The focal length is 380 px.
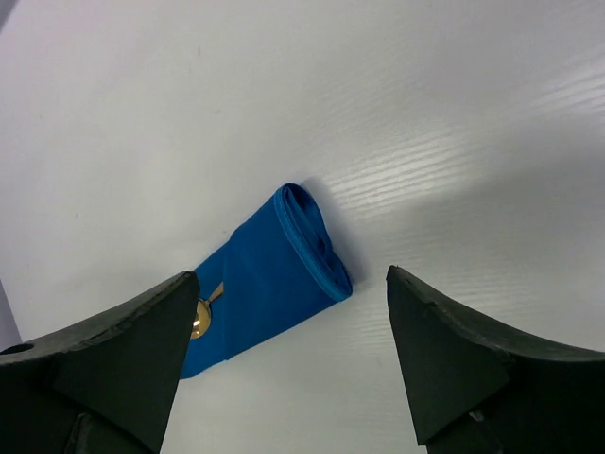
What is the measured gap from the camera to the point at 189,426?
420mm

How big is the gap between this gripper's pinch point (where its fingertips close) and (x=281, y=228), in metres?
0.085

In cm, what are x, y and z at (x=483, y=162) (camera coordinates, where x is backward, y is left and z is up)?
(-18.8, -9.1, 3.4)

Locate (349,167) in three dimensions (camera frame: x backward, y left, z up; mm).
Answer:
(-232, -28, 38)

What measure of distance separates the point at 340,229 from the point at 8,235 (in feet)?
2.113

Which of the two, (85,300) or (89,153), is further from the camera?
(85,300)

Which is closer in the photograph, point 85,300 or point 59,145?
point 59,145

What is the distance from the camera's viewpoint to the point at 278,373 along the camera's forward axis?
1.025ft

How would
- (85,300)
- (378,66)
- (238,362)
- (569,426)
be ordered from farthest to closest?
(85,300) → (238,362) → (378,66) → (569,426)

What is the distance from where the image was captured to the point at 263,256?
0.250m

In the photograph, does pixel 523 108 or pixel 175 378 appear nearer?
pixel 175 378

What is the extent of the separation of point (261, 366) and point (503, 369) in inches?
11.29

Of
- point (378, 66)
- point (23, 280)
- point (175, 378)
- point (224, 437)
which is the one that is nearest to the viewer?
point (175, 378)

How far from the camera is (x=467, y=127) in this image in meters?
0.189

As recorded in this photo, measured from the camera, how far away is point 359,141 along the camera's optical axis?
0.736 feet

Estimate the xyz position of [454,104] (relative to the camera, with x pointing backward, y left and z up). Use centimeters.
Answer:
(-19.0, -7.7, 6.4)

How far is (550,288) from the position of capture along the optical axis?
7.22 inches

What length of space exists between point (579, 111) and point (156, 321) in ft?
0.620

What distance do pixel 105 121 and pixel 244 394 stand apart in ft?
0.994

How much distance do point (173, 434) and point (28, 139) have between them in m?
0.424

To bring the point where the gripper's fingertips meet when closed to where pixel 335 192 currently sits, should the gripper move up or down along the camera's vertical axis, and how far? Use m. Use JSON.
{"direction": "up", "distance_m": 0.043}

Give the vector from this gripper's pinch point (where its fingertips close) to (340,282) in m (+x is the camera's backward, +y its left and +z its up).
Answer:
(-0.081, -0.028, -0.013)

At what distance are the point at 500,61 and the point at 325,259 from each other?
0.138 metres

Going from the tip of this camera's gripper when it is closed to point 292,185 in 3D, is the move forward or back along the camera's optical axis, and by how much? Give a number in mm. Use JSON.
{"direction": "forward", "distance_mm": 83}

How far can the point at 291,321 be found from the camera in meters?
0.259

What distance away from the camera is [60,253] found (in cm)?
51.4

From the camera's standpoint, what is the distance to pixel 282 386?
0.314 metres
